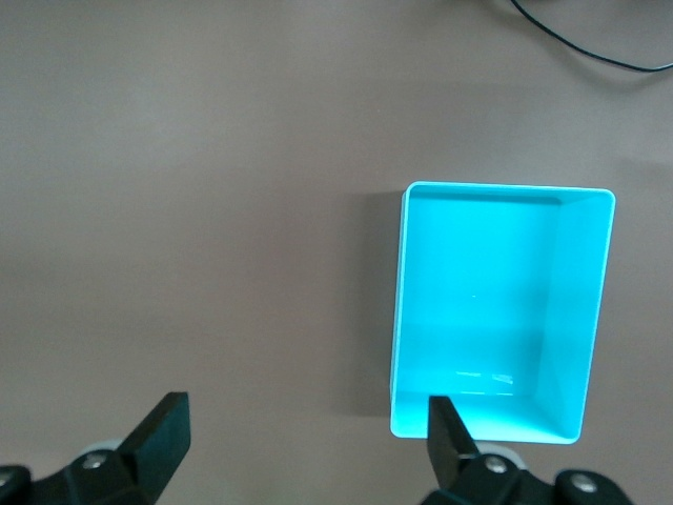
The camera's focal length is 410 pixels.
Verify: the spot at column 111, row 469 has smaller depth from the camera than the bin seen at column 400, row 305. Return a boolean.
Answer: True
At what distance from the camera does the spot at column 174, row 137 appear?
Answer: The distance from the camera to the spot at column 174, row 137 is 22.0 inches.
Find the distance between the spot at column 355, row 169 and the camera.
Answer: The estimated depth of the spot at column 355, row 169 from the camera is 22.2 inches.
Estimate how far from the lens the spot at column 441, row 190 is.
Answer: The z-distance from the camera to the spot at column 441, row 190 is 21.1 inches.
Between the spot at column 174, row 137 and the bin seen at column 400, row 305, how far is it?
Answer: The distance separating the bin seen at column 400, row 305 and the spot at column 174, row 137 is roughly 15.0 inches.
